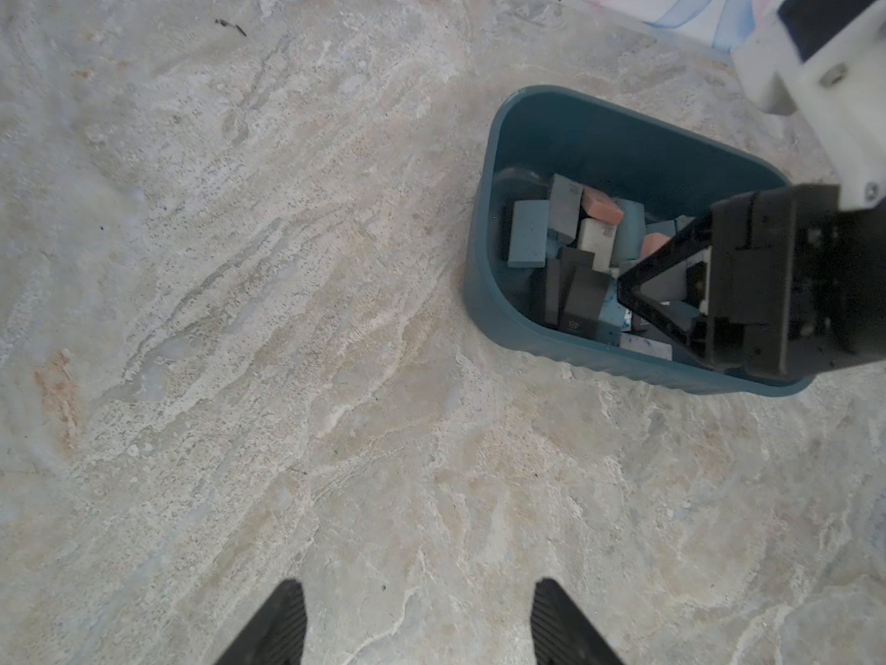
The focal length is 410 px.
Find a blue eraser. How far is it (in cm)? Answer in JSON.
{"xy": [530, 211], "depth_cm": 28.8}
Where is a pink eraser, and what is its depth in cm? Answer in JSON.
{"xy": [599, 207], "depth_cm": 29.5}
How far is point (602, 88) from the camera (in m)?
0.368
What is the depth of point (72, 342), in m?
0.238
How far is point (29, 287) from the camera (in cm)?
24.0
